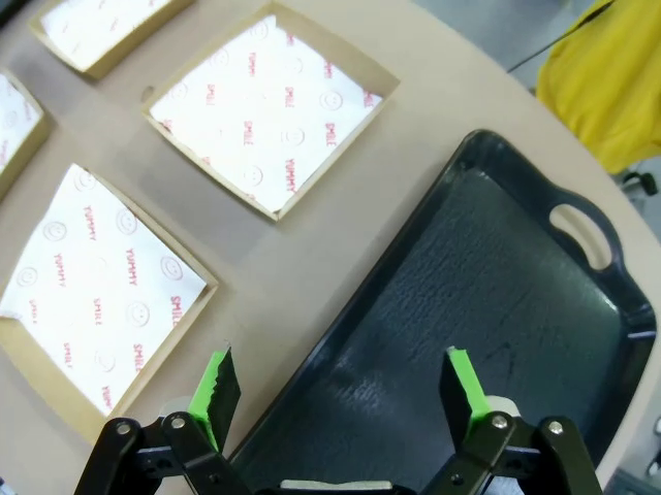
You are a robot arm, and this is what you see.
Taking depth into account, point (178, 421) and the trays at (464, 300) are 8.8 inches apart.
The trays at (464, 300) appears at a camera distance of 10.4 inches.
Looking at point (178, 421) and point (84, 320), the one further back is point (84, 320).
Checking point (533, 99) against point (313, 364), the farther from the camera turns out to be point (533, 99).
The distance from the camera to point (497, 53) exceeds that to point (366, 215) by 29.6 inches.
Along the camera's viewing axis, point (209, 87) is 10.4 inches out.
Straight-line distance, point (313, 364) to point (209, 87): 8.7 inches.
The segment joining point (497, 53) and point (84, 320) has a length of 50.6 inches.
